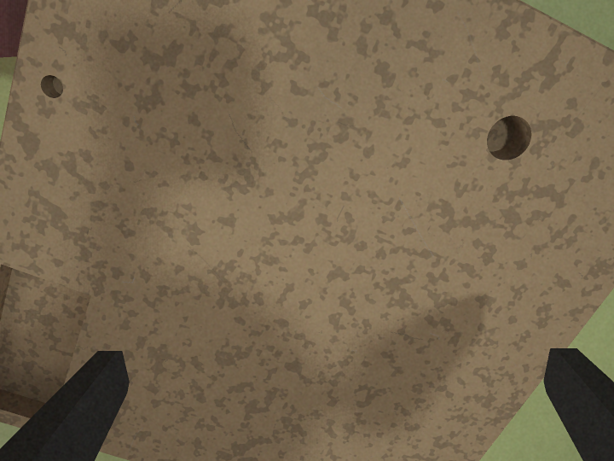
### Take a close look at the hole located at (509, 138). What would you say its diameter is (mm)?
roughly 10 millimeters

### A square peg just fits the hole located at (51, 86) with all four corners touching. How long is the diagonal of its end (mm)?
roughly 5 millimeters

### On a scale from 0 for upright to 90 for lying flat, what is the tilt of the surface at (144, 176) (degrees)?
roughly 90°

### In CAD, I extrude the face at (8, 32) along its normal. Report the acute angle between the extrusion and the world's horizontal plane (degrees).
roughly 0°

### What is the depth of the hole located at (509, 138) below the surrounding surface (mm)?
roughly 9 millimeters

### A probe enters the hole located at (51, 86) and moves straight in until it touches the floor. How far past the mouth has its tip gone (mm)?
roughly 5 millimeters

